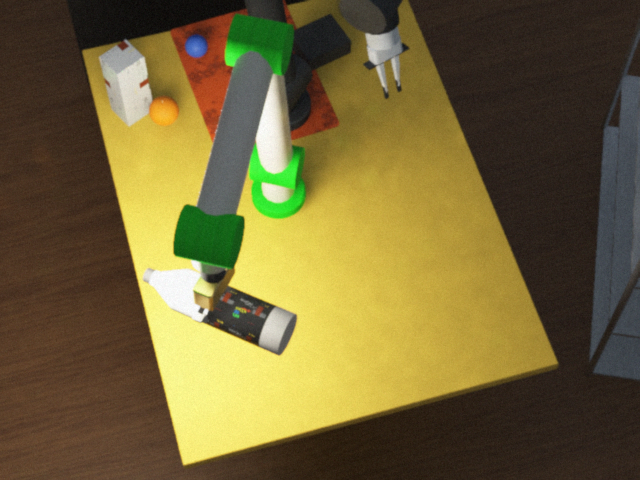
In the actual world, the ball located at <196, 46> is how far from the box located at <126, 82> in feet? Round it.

1 ft

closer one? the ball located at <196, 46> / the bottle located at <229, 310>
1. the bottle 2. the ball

1

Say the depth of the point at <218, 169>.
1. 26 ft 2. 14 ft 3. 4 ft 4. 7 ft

4

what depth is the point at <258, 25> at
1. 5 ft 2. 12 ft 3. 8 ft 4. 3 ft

3

